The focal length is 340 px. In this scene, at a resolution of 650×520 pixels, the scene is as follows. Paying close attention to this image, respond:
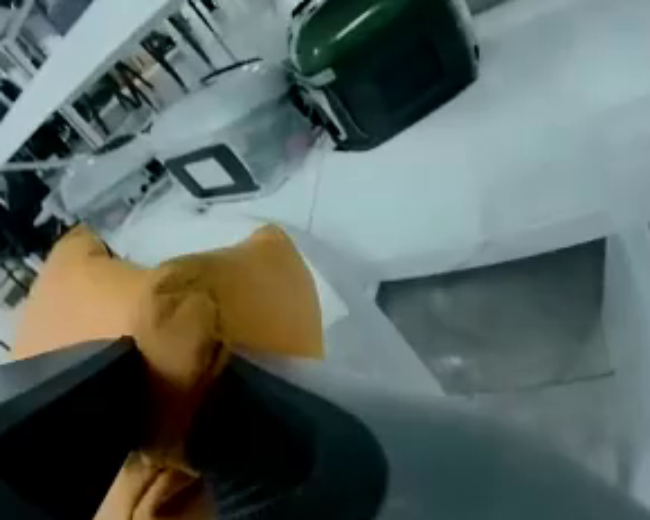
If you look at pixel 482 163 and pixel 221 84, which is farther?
pixel 221 84

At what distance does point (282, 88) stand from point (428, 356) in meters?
0.56

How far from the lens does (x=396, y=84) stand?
1.796 feet

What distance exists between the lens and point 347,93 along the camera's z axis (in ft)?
1.76

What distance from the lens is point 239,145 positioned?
0.60 meters

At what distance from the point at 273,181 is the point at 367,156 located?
0.19m

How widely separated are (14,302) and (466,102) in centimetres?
242.8

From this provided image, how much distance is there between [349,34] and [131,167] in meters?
0.80

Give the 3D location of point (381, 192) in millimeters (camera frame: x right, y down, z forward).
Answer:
(90, -102, 559)

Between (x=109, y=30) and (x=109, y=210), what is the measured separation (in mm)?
826

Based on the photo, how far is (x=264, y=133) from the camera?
62.4 cm

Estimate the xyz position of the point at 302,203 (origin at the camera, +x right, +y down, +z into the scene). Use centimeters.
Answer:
(-3.8, -10.0, 63.2)

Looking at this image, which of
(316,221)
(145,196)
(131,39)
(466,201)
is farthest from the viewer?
(145,196)

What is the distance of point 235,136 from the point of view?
59.2 centimetres

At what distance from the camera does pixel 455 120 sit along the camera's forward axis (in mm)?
565

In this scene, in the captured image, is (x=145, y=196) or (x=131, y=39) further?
(x=145, y=196)

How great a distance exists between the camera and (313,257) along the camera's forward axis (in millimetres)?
365

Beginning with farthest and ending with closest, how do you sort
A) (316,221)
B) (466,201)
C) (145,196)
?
(145,196)
(316,221)
(466,201)

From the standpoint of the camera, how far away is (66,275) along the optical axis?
436mm

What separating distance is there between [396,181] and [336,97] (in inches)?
6.49

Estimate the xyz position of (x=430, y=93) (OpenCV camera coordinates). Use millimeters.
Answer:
(197, -267, 574)

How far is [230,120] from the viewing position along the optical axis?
57.6 centimetres
